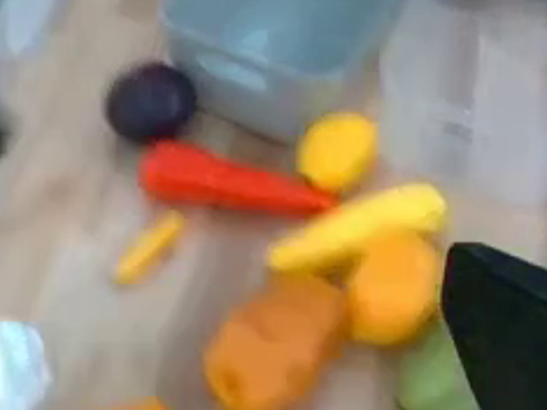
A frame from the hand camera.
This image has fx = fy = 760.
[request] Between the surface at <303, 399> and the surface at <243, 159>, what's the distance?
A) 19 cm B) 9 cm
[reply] A)
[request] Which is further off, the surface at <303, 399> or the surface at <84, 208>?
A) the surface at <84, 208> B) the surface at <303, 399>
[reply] A)
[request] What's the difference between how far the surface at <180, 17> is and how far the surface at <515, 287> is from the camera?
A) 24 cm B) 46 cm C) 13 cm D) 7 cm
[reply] B)
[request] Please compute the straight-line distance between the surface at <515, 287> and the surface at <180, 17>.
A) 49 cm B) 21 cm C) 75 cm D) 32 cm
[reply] A)
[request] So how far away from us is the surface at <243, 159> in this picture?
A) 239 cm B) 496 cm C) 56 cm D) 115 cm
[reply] C)
